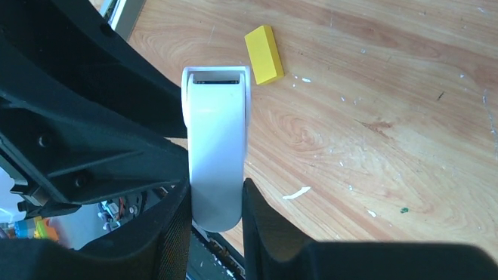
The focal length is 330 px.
Test: the stapler at [216, 132] width greater than 5 centimetres? True or false?
Answer: false
Actual length of the stapler at [216, 132], please.
Answer: Measured along its longest side, the stapler at [216, 132] is about 7.1 centimetres.
Is the stapler at [216, 132] nearer to the camera than the table at [397, 68], or the other way round?
Answer: Looking at the table at [397, 68] and the stapler at [216, 132], the camera sits closer to the stapler.
Please estimate how far the stapler at [216, 132] lies from the table at [397, 68].
Answer: The estimated distance from the table at [397, 68] to the stapler at [216, 132] is 17.7 centimetres.
